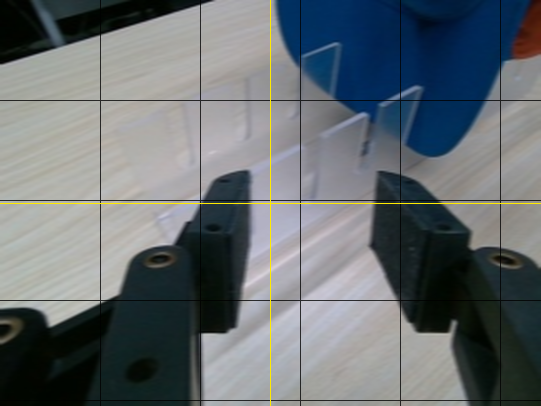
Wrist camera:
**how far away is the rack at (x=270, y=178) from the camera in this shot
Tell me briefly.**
The rack at (x=270, y=178) sits about 0.162 meters away.

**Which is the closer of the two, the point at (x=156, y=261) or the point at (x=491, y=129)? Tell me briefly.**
The point at (x=156, y=261), I think.

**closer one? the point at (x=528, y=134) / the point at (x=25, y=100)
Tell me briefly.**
the point at (x=528, y=134)

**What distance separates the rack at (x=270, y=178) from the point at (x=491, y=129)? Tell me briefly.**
roughly 0.200 meters

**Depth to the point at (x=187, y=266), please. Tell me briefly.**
It's roughly 0.073 meters from the lens.

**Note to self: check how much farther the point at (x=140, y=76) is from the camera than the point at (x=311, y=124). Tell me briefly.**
Approximately 0.085 meters.

